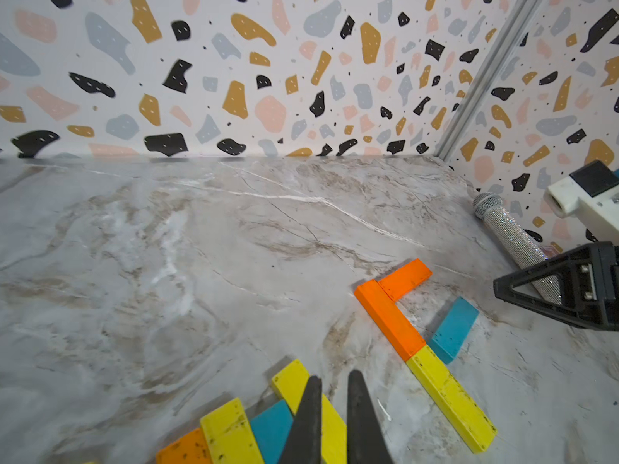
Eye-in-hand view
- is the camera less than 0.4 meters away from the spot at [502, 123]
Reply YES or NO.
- NO.
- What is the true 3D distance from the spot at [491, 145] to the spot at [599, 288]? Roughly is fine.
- Roughly 0.53 meters in a straight line.
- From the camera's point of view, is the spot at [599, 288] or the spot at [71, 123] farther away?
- The more distant is the spot at [71, 123].
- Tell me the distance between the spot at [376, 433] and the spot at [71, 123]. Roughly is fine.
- Just about 0.49 meters.
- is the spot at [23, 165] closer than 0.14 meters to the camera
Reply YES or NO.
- NO.
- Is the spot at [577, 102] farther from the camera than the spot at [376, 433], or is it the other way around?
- The spot at [577, 102], by depth.
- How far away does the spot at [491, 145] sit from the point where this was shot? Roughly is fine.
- It's about 0.62 meters away.
